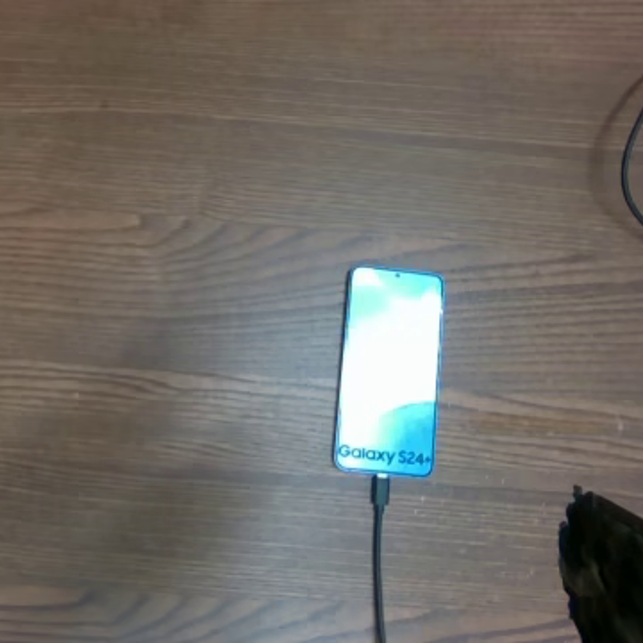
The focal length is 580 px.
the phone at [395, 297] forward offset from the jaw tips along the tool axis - 34.6cm
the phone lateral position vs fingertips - right 11.2cm
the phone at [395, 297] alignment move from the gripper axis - right 11.2cm, down 11.0cm
